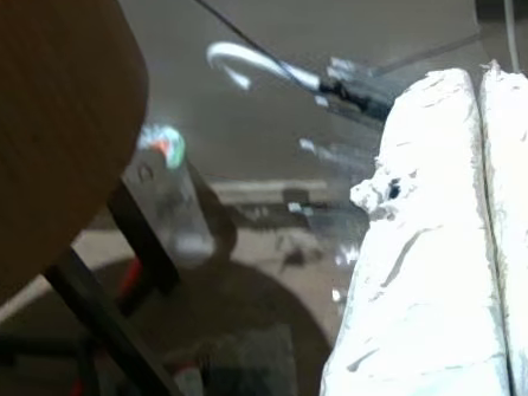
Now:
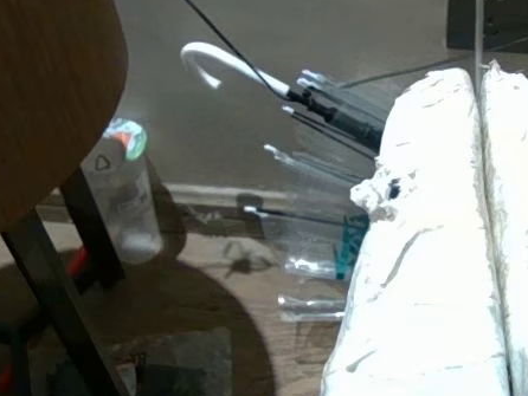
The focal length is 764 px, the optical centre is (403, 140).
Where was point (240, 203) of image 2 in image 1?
[286, 199]
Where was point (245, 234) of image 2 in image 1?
[295, 227]
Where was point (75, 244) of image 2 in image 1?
[128, 254]
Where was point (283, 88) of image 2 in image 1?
[313, 81]
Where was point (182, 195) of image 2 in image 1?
[229, 194]
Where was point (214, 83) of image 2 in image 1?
[244, 83]
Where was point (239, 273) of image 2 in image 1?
[293, 267]
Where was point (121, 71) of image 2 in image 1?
[141, 93]
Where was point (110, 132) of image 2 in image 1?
[148, 142]
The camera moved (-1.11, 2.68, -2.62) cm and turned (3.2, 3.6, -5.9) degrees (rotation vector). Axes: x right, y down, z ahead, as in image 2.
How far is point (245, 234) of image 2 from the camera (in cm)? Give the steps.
Same point in image 1: (295, 227)
Lens distortion: small
With the camera's turn undone = (295, 227) rotated by (-3.2, -3.6, 5.9) degrees = (234, 257)
Disparity in y = 257 - 234 = 23 px
Pixels from centre = 257 - 140 = 117 px
Depth = (focal length * move down - pixels from centre * move ahead) / disparity = (764 * 2.68 - 117 * (-2.62)) / 23 = (2047.52 - (-306.54)) / 23 = 2354.06 / 23 = 102.4 cm
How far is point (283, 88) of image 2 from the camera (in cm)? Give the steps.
Same point in image 1: (313, 81)
Lens distortion: small
With the camera's turn undone = (313, 81) rotated by (-3.2, -3.6, 5.9) degrees = (269, 112)
Disparity in y = 112 - 88 = 24 px
Pixels from centre = 112 - 140 = -28 px
Depth = (focal length * move down - pixels from centre * move ahead) / disparity = (764 * 2.68 - (-28) * (-2.62)) / 24 = (2047.52 - 73.36) / 24 = 1974.16 / 24 = 82.3 cm
